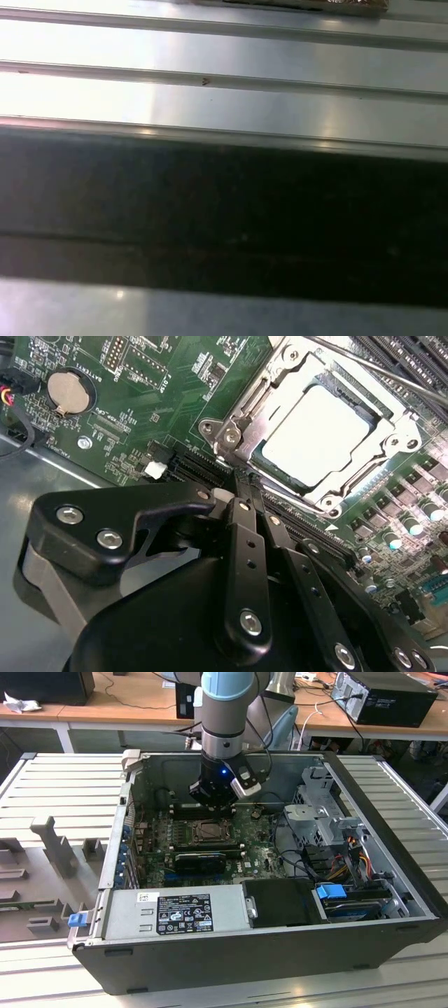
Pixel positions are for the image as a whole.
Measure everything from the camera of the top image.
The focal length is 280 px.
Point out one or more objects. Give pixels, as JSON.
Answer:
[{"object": "broad dark band", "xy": [231, 224]}, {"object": "pale strip", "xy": [280, 319]}]

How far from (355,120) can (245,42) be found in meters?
0.098

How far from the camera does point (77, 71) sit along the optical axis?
0.661ft

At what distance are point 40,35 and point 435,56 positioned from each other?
0.289 m

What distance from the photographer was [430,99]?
20.4 centimetres

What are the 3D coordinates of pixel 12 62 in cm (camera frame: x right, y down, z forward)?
(-15.2, -7.8, 19.8)

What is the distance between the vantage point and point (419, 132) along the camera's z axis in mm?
200

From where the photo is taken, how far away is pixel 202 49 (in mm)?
201

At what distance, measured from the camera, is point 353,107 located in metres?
0.202

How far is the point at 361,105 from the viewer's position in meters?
0.202

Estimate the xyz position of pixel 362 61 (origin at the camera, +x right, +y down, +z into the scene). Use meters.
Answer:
(0.103, -0.080, 0.202)

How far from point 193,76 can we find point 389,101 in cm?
14.5

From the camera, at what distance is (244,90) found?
0.203 metres

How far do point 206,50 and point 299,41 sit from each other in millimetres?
69

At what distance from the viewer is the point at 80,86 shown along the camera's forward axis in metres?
0.201
